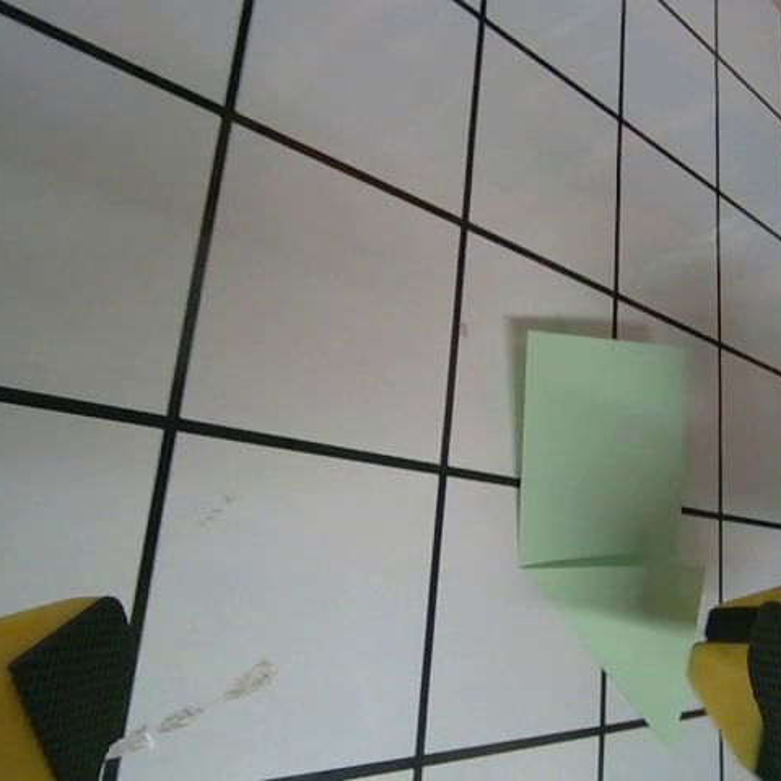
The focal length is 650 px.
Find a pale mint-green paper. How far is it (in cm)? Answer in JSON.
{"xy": [606, 402], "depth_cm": 30.3}
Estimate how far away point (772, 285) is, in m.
0.434
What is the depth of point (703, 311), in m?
0.372
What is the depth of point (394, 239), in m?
0.239
